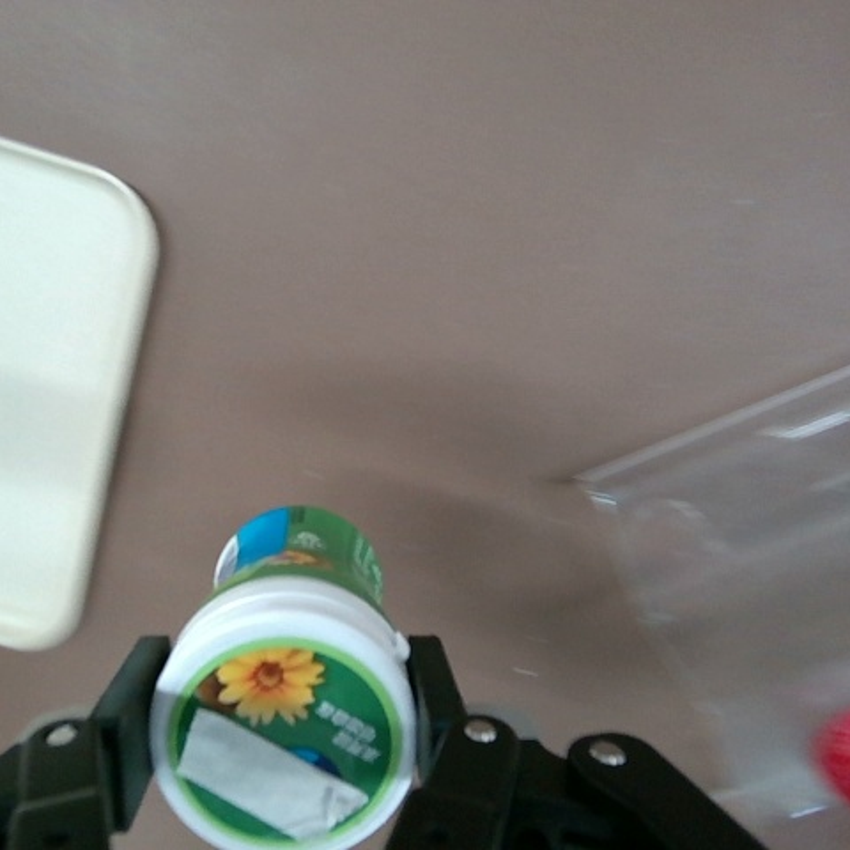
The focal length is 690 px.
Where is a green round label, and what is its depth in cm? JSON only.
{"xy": [284, 726], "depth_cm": 13.1}
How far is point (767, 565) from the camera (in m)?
0.382
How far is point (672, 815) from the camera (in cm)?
8.5
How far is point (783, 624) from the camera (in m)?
0.392
